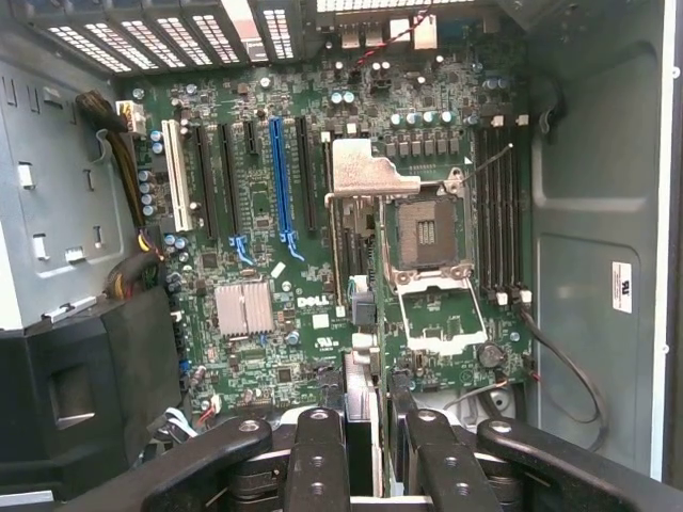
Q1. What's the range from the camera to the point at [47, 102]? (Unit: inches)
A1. 9.6

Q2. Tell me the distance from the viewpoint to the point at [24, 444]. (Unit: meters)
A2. 0.212

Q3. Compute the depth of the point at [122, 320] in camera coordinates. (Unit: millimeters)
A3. 258

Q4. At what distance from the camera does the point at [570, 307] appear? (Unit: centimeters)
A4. 31.3

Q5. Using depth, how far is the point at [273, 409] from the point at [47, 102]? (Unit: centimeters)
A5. 28.0

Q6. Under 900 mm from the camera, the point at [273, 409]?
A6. yes

